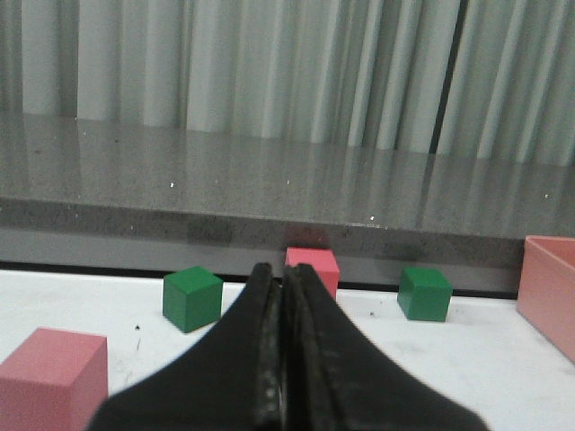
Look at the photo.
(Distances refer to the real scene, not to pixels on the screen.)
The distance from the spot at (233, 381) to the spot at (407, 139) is 123.9 centimetres.
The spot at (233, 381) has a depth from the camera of 6.4 centimetres.
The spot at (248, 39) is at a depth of 112.9 centimetres.
